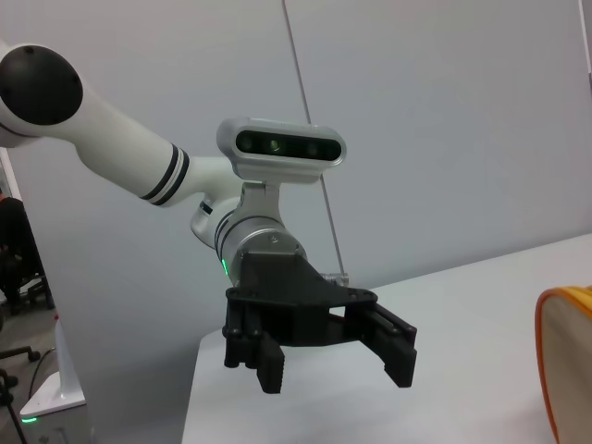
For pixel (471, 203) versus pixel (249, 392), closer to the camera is pixel (249, 392).
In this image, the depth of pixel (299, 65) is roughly 0.769 m.
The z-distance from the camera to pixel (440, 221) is 0.821 m.
